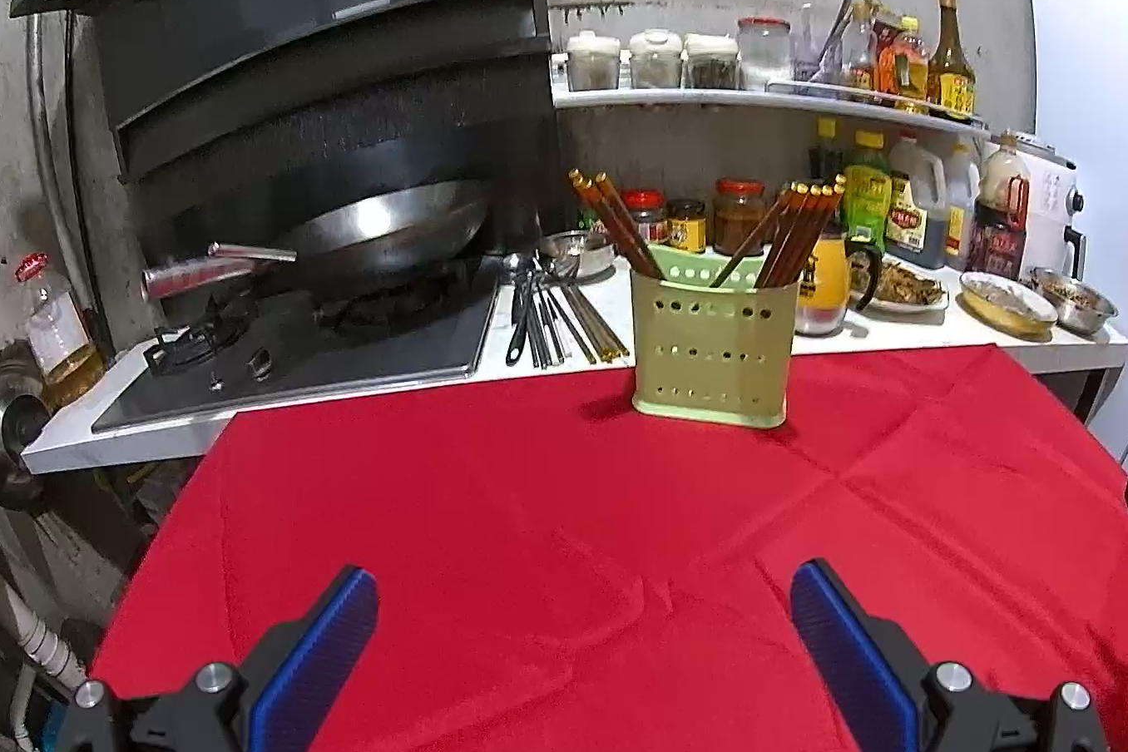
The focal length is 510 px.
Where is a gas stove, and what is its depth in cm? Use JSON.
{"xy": [281, 347], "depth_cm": 66.0}
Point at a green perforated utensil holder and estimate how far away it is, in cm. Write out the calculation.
Pixel: (710, 351)
Endpoints: (634, 329), (791, 345)
Apparent span = √((791 - 634)² + (345 - 329)²) = 158 px
True span ≈ 13.1 cm
Depth = focal length · true span / apparent span = 510 · 13.1 / 158 = 42.3 cm
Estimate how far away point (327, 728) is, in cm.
23.6
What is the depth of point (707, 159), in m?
0.79
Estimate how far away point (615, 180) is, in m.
0.81
